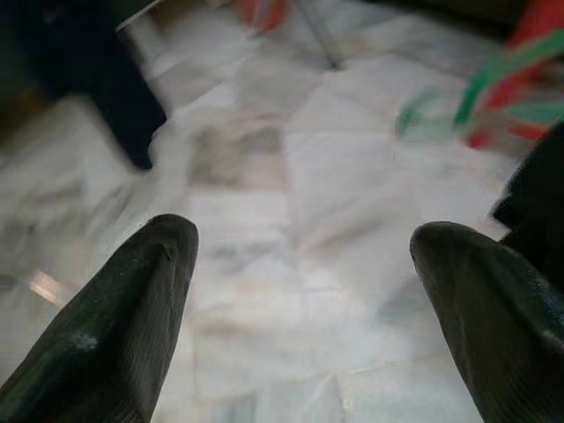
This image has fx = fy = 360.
I'd like the distance from the camera to pixel 109,271.
1. 7 cm
2. 10 cm
Answer: 1
Where along the depth axis is pixel 373,231, counting from the camera?
1. 177 cm
2. 85 cm
3. 371 cm
4. 40 cm
Answer: 2
Is pixel 304,259 in excess of 210 cm from the lens?
1. No
2. Yes
Answer: 1
Less than 100 cm from the camera: is that where pixel 399,398 is?
1. No
2. Yes
Answer: 2
Give the 3D distance separating pixel 109,271 and pixel 304,259.
1. 14 cm
2. 25 cm
3. 79 cm
4. 44 cm
Answer: 3
Where along the depth axis is pixel 310,390, counting from the camera?
1. 72 cm
2. 35 cm
Answer: 1
